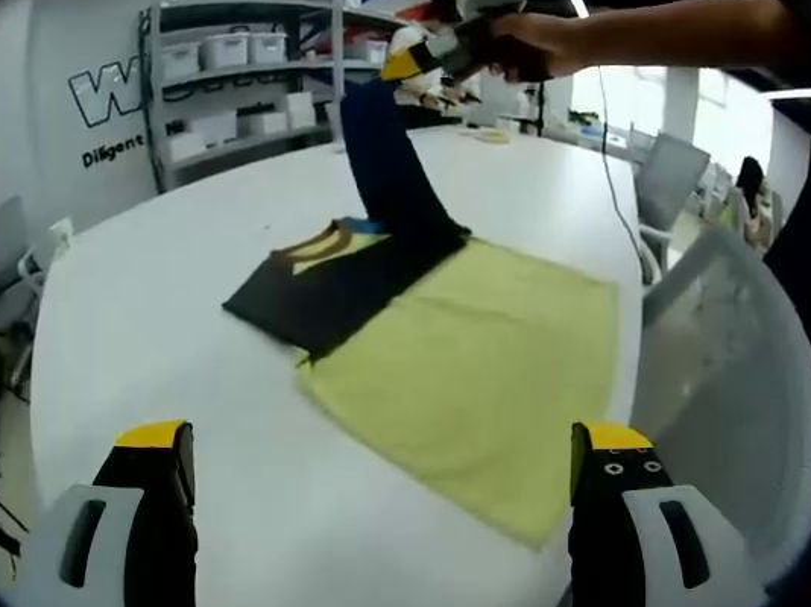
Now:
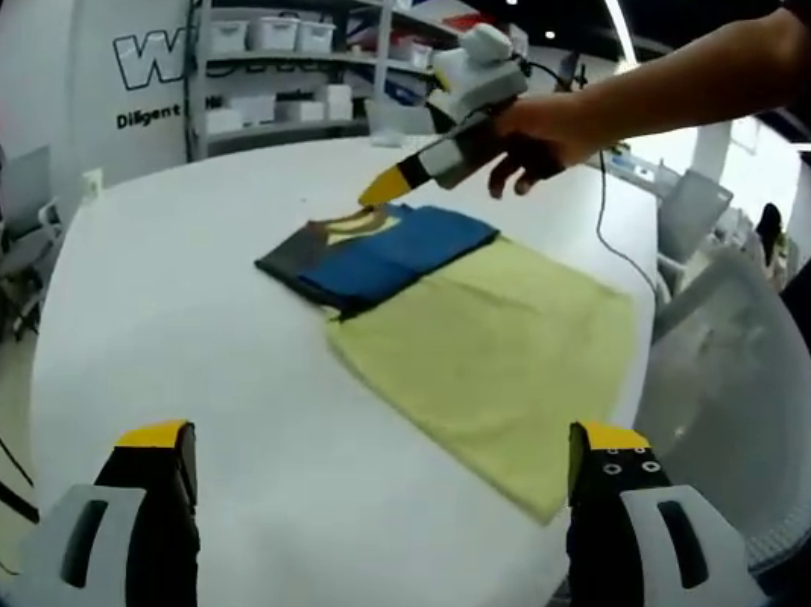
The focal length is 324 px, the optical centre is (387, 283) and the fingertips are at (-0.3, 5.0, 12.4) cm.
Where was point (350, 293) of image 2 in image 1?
[319, 328]
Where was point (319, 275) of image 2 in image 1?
[287, 311]
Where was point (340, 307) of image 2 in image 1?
[309, 347]
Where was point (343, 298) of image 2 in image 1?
[313, 334]
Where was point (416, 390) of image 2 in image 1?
[396, 429]
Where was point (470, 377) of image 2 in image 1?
[448, 406]
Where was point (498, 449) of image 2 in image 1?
[485, 482]
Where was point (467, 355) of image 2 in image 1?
[444, 382]
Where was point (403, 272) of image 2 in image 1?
[373, 295]
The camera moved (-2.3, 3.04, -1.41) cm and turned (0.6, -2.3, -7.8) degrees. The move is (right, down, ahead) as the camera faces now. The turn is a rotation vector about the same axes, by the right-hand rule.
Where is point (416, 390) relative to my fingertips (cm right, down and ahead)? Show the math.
In image 1: (396, 429)
Lens distortion: too large to triangulate
Depth by eye ≈ 24.0 cm
Right of the camera ≈ 2.3 cm
Down from the camera ≈ 8.3 cm
From the fingertips = (right, down, depth) - fingertips = (2.3, 8.3, 24.0) - (-0.3, 5.0, 12.4) = (2.6, 3.3, 11.6) cm
Between the fingers? no
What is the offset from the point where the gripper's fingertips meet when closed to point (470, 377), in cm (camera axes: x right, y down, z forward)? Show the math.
In image 1: (448, 406)
Lens distortion: too large to triangulate
Depth by eye ≈ 25.6 cm
Right of the camera ≈ 6.9 cm
Down from the camera ≈ 7.8 cm
From the fingertips = (right, down, depth) - fingertips = (6.9, 7.8, 25.6) - (-0.3, 5.0, 12.4) = (7.2, 2.8, 13.2) cm
Between the fingers? no
